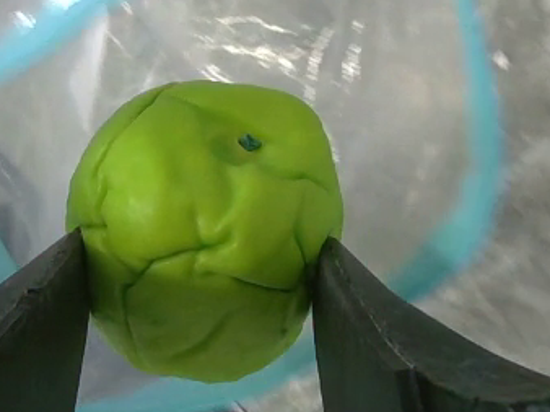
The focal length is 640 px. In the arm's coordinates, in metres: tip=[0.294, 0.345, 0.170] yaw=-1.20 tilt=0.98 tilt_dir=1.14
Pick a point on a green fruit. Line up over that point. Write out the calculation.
Green fruit: at (205, 197)
Where the gripper would land: (496, 154)
Gap right in the image: about 0.017 m, ignoring height (the point only appears left of the landing spot because of the viewpoint)
Gap up in the image: about 0.018 m, ignoring height (the point only appears below the landing spot because of the viewpoint)
Image right, in the arm's axes = (cos(yaw), sin(yaw)) = (cos(-1.20), sin(-1.20)) = (0.362, -0.932)
Image up, in the arm's axes = (-sin(yaw), cos(yaw)) = (0.932, 0.362)
Move = gap right * image right + gap up * image up = 0.017 * (0.362, -0.932) + 0.018 * (0.932, 0.362) = (0.023, -0.009) m
Goal = tip + move = (0.294, 0.345) + (0.023, -0.009) = (0.317, 0.336) m
Length of the move = sqrt(0.023^2 + (-0.009)^2) = 0.025 m
Lined up before moving (within 0.02 m)? 0.025 >= 0.02, so no
